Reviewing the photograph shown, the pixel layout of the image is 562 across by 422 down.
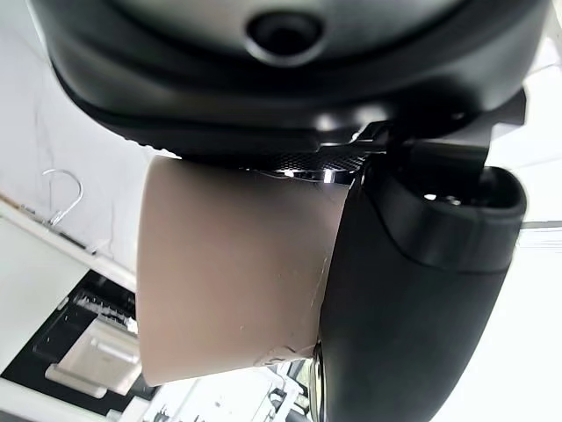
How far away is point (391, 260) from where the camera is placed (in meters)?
0.065

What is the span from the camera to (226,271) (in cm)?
8.1

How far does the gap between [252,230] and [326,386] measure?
5.3 centimetres

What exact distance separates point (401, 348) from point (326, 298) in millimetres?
24

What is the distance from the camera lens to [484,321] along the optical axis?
0.217ft

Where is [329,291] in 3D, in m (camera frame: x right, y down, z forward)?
(0.011, 0.021, 0.082)

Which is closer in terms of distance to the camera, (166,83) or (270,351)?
(166,83)

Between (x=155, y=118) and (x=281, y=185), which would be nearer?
(x=155, y=118)

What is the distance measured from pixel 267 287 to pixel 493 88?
7.3 centimetres

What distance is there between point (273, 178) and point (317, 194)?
0.053 feet

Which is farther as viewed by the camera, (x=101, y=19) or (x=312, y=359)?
(x=312, y=359)

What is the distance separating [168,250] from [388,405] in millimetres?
78

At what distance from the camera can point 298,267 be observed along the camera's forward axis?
0.277ft

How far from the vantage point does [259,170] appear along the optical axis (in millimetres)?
89

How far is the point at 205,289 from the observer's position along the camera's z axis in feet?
0.261

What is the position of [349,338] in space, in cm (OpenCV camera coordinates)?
(1.6, 3.4, 7.7)

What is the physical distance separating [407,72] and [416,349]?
6.5 centimetres

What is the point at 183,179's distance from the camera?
0.271ft

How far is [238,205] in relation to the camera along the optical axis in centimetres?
8.6

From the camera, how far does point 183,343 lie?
78 millimetres

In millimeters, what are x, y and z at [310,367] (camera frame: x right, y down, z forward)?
(5, 48, 88)
